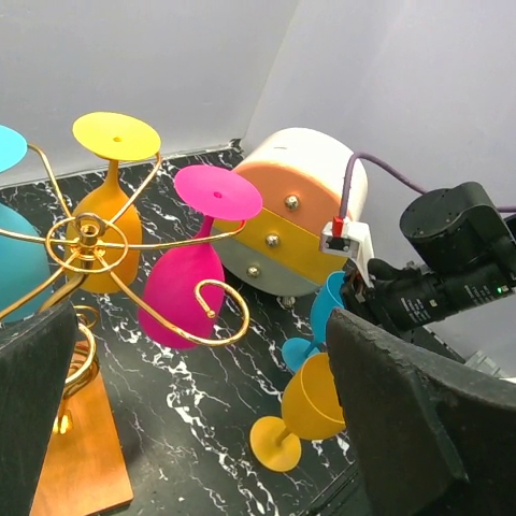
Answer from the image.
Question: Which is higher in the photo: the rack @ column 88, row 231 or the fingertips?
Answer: The rack @ column 88, row 231 is higher in the photo.

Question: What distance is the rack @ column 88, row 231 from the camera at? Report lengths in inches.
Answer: Its depth is about 11.6 in.

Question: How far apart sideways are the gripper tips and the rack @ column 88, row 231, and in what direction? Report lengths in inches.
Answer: Looks like 3.1 in to the left.

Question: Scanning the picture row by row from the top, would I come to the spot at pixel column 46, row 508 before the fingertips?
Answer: No.

